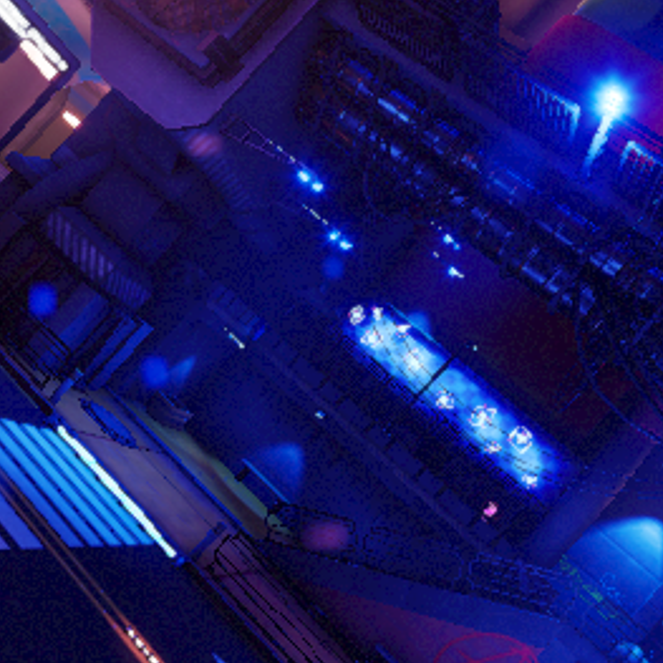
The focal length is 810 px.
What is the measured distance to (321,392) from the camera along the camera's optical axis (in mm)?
31787

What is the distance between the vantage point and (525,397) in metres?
37.4

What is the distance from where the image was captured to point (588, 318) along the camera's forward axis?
1994 cm

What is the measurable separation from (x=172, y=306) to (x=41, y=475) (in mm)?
11463

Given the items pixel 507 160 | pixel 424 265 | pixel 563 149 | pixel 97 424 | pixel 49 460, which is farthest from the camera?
pixel 424 265

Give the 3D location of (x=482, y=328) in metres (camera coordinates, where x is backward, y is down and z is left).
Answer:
(-38.47, -0.16, -6.86)

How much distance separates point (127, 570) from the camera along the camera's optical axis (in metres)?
15.4

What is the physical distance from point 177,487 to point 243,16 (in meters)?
13.0

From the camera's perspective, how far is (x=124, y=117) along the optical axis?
86.1 ft

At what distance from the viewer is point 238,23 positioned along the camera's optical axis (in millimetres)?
19206

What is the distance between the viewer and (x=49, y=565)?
12.9 meters

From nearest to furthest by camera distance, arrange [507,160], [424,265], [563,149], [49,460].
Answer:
[49,460] < [563,149] < [507,160] < [424,265]

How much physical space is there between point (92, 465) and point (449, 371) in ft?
71.3

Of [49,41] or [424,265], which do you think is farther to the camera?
[424,265]

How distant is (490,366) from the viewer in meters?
38.0

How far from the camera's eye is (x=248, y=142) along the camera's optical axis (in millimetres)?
20303

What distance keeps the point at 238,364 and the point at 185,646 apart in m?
18.5

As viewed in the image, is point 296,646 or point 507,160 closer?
point 296,646

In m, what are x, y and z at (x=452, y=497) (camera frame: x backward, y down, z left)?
(-30.05, 6.02, -4.25)

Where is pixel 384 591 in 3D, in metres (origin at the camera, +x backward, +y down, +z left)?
(-23.43, 7.38, -1.39)

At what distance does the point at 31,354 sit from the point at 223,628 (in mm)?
9373

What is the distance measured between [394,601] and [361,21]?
1573cm

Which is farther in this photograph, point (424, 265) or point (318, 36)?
point (424, 265)
